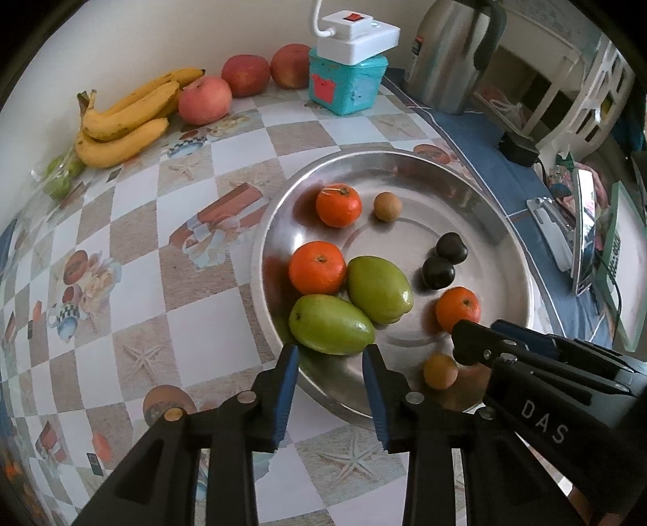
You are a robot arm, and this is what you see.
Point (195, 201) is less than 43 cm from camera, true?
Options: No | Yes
Yes
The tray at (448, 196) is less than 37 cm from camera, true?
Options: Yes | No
Yes
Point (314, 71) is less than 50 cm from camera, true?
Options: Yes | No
Yes
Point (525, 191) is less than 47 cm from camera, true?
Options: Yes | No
Yes
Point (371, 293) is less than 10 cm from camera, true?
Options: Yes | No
No
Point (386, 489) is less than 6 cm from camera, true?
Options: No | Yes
No
